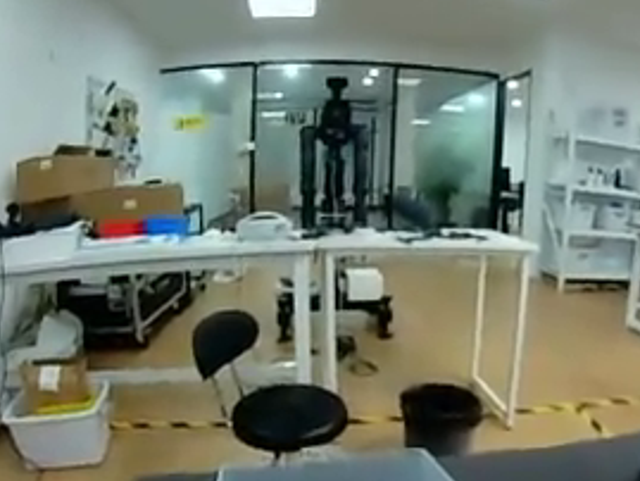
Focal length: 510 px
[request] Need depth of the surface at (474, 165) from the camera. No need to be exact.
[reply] The surface at (474, 165) sits about 5.8 m away.
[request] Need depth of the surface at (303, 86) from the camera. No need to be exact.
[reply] The surface at (303, 86) sits about 5.7 m away.
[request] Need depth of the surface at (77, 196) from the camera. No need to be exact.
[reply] The surface at (77, 196) sits about 2.7 m away.
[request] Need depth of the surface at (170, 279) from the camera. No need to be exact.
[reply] The surface at (170, 279) sits about 3.4 m away.
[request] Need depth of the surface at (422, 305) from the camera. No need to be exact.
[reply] The surface at (422, 305) sits about 3.6 m away.
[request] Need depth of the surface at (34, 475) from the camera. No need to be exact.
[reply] The surface at (34, 475) sits about 1.5 m away.
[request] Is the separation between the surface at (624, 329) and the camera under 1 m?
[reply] nope
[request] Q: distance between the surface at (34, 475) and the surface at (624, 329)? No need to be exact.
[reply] 3.5 m
